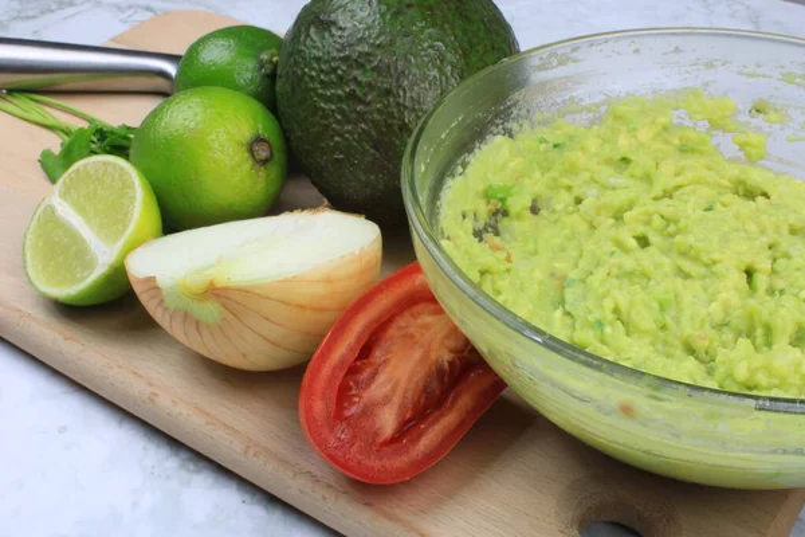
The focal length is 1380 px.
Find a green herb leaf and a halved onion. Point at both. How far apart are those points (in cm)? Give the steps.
Green herb leaf: at (87, 147), depth ~ 50.1 cm
Halved onion: at (258, 285), depth ~ 39.9 cm
Difference across the image ~ 8.7 cm
Depth difference = 50.1 - 39.9 = 10.2 cm
Distance = sqrt(difference across the image**2 + depth difference**2) = sqrt(8.7**2 + 10.2**2) = 13.4 cm
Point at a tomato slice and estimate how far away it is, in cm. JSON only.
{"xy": [393, 383], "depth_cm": 39.9}
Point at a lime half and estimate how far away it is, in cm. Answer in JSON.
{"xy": [90, 231], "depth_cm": 44.4}
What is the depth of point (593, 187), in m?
0.43
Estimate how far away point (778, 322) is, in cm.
37.3
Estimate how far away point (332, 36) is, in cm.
46.2
